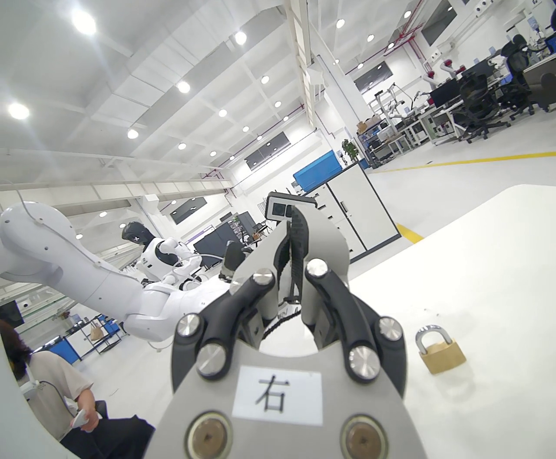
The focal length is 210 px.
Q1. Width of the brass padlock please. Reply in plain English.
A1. I'd say 42 millimeters.

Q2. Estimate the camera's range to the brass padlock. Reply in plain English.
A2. It's 223 millimeters away.

